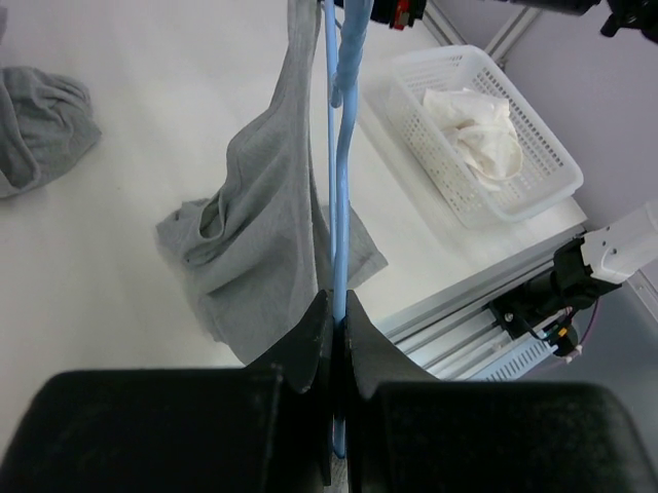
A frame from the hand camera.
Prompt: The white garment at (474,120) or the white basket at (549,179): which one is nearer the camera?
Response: white garment

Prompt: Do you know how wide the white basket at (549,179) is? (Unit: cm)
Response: 35.0

